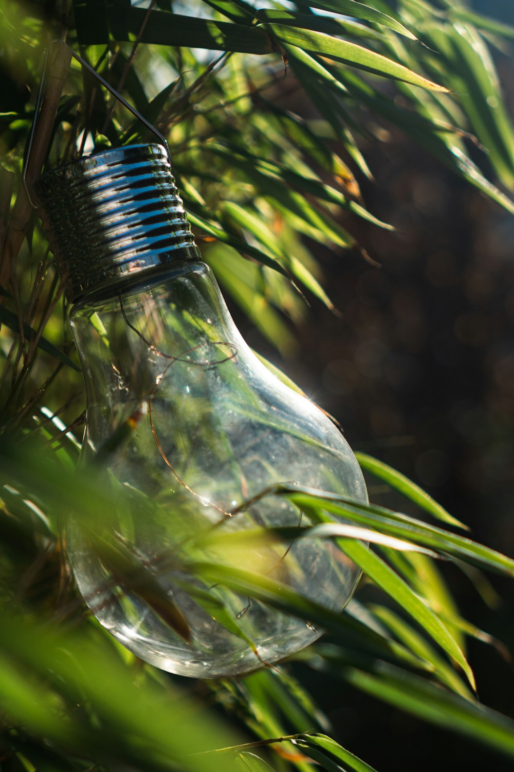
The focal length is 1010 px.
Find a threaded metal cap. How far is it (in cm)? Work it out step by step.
Pixel: (114, 217)
Edge pixels: (49, 240), (177, 194)
Span in pixels = sqrt((177 - 49)^2 + (240 - 194)^2) = 136 px
Real span ≈ 5.2 cm
Distance = focal length * real span / span in pixels = 1010 * 5.2 / 136 = 38.6 cm
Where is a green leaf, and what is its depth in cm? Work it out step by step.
Pixel: (349, 54)
Edge pixels: (262, 24), (446, 89)
Span in pixels = sqrt((446 - 262)^2 + (89 - 24)^2) = 195 px
Real span ≈ 8.7 cm
Distance = focal length * real span / span in pixels = 1010 * 8.7 / 195 = 45.1 cm
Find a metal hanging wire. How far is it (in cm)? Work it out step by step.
Pixel: (105, 85)
Edge pixels: (29, 134), (120, 94)
Span in pixels = sqrt((120 - 29)^2 + (134 - 94)^2) = 99 px
Real span ≈ 4.0 cm
Distance = focal length * real span / span in pixels = 1010 * 4.0 / 99 = 40.8 cm
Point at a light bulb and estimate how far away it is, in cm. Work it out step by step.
Pixel: (182, 431)
Edge pixels: (105, 153), (248, 670)
Span in pixels = sqrt((248 - 105)^2 + (670 - 153)^2) = 536 px
Real span ≈ 20.4 cm
Distance = focal length * real span / span in pixels = 1010 * 20.4 / 536 = 38.4 cm
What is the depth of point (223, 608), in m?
0.37
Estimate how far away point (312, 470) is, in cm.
38.6
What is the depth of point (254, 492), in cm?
37.2
